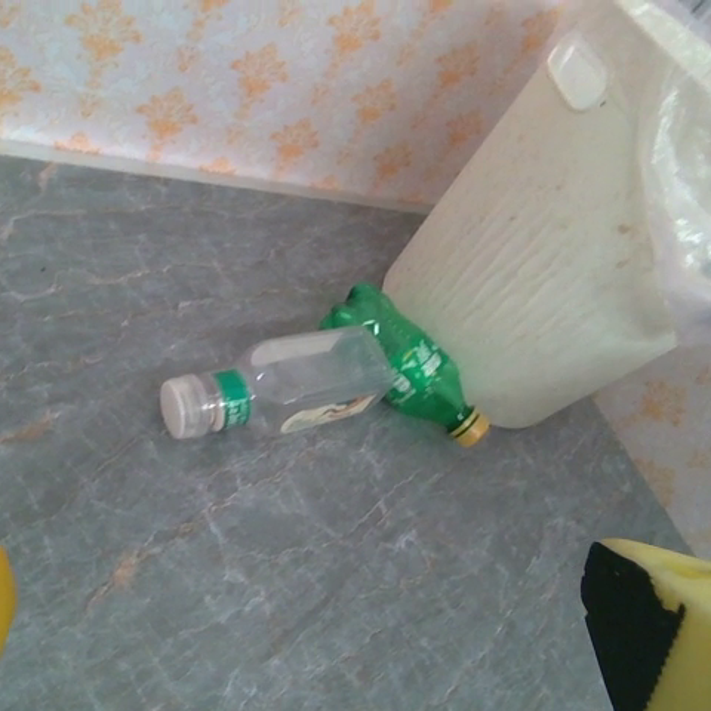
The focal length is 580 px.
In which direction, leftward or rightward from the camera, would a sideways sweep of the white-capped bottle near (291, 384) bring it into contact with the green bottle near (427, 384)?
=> Rightward.
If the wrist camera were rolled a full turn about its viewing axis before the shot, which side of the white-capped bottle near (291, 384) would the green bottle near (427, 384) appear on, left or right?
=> Right.
